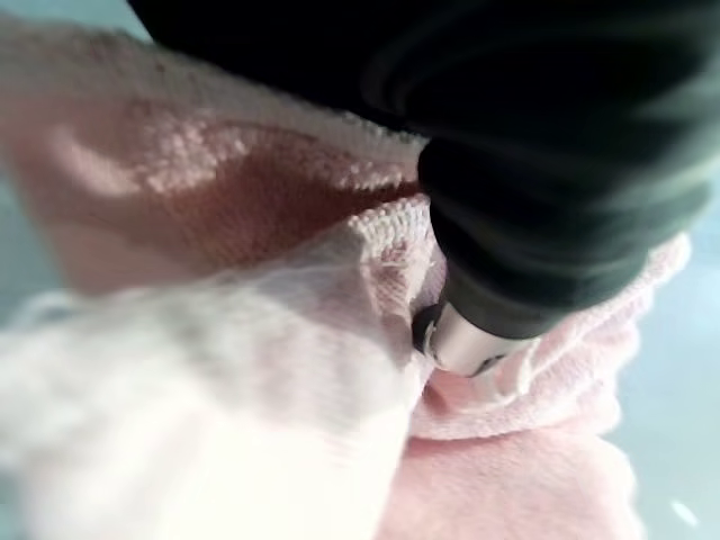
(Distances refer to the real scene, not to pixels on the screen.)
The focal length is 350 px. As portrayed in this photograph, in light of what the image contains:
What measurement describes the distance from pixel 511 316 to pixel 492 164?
0.108 feet

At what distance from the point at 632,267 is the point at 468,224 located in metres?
0.031

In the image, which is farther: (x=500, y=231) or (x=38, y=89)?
(x=38, y=89)

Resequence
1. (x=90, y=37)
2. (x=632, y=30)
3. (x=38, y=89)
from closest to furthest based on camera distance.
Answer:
(x=632, y=30), (x=90, y=37), (x=38, y=89)

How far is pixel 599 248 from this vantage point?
0.060 metres

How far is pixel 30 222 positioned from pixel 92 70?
78 mm

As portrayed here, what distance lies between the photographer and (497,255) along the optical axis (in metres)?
0.068

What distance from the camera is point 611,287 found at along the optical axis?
68mm

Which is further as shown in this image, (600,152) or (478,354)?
(478,354)

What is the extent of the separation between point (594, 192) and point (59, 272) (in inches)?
7.79

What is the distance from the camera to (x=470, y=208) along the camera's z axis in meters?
0.065

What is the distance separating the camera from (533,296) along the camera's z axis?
0.069m

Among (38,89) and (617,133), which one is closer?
(617,133)

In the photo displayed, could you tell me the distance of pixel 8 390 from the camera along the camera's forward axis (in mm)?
137

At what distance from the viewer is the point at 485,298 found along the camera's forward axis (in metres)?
0.077

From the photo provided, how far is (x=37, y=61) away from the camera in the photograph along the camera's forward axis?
0.285 ft

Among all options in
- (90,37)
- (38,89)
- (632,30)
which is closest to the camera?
(632,30)

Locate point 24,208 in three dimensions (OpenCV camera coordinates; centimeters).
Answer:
(-13.9, -3.3, 14.1)

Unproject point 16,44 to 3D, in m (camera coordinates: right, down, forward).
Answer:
(-0.080, -0.056, 0.077)

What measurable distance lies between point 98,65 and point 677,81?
0.461ft

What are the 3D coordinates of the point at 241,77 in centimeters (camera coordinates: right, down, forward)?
(-3.6, -6.0, 10.0)

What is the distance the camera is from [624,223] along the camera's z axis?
58 mm
